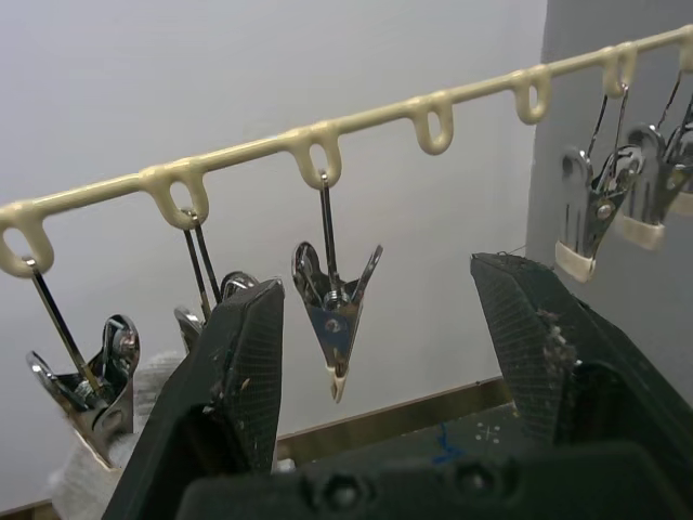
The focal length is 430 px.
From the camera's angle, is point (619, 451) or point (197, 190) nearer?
point (619, 451)

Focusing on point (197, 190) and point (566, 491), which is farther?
point (197, 190)

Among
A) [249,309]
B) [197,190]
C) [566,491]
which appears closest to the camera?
[566,491]

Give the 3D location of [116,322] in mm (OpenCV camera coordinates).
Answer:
(-110, 30, 199)

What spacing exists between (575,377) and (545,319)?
1.0 cm

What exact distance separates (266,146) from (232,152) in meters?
0.01

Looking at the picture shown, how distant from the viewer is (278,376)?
3.64 inches

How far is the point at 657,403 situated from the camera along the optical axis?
62 millimetres

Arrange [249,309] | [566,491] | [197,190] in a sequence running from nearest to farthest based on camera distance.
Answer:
1. [566,491]
2. [249,309]
3. [197,190]

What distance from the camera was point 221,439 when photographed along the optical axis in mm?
66

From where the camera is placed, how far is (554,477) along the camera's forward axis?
0.05 meters

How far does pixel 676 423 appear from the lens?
0.06 m

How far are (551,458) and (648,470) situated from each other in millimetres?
11

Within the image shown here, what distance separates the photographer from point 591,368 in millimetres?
64

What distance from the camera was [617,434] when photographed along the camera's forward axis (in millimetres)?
65

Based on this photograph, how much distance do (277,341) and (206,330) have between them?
0.03 meters

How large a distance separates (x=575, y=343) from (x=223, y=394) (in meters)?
0.06

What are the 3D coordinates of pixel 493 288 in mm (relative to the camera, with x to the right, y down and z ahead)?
(32, 7, 94)

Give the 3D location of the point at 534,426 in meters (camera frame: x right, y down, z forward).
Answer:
(0.033, 0.029, 0.074)

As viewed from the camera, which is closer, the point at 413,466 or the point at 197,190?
the point at 413,466

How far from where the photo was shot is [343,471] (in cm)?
5.7

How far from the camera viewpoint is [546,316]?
0.07 metres
